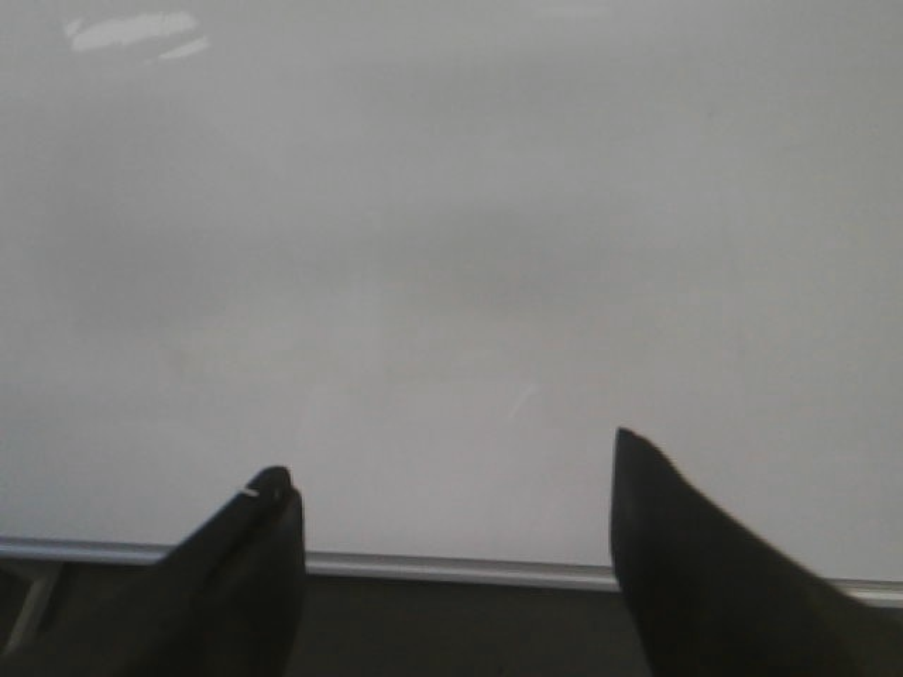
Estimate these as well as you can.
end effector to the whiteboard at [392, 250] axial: 10 inches
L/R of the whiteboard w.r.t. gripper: left
